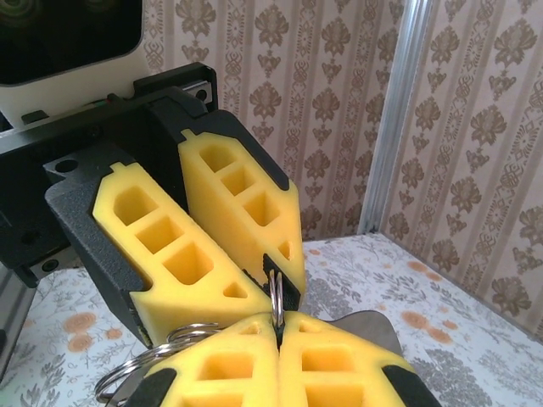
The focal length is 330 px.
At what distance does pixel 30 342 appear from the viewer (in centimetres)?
41.3

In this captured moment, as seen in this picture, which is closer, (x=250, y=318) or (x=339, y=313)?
(x=250, y=318)

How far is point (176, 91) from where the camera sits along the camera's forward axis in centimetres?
12.9

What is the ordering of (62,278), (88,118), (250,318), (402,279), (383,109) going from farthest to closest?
1. (383,109)
2. (402,279)
3. (62,278)
4. (88,118)
5. (250,318)

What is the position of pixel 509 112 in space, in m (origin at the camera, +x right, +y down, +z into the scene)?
(0.406, -0.157, 0.564)

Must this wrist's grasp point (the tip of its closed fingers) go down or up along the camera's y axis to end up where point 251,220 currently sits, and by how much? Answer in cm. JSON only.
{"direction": "up", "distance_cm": 3.0}

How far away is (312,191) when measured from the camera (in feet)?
2.577

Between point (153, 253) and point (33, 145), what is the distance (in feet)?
0.165

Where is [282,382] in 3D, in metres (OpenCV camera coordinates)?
(0.002, 0.033, 0.061)

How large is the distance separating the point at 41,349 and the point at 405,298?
542 millimetres

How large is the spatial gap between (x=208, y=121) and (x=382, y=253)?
66.5cm

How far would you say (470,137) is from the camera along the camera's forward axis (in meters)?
0.632

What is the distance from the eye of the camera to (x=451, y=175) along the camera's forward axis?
26.56 inches

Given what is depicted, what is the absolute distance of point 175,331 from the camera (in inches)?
3.41

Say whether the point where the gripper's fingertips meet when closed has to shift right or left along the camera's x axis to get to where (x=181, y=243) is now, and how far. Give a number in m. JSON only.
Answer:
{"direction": "left", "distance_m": 0.027}

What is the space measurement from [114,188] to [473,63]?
0.719 m

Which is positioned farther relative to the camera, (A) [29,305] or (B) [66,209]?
(A) [29,305]

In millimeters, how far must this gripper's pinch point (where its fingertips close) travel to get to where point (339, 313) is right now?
463

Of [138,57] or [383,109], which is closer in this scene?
[138,57]

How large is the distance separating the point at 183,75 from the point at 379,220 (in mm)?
805

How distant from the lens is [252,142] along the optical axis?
121 millimetres

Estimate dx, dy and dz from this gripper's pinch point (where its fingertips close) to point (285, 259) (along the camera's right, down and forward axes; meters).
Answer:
(0.002, -0.018, 0.007)

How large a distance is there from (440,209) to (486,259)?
5.31 inches

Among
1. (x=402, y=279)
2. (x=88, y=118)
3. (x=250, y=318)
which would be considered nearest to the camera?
(x=250, y=318)

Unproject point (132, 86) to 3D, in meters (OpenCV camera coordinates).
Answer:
(-0.057, -0.048, 0.134)

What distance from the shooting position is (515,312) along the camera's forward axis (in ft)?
1.871

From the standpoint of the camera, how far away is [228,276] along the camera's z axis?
0.090 meters
